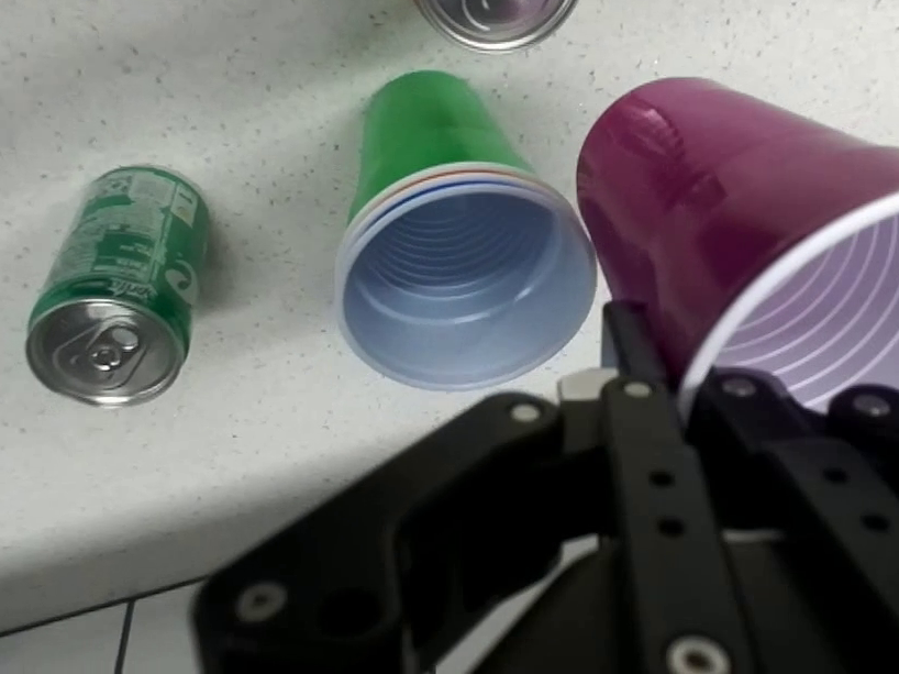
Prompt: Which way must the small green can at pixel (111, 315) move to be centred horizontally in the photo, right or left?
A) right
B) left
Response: A

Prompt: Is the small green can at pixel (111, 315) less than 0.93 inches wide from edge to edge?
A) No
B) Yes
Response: A

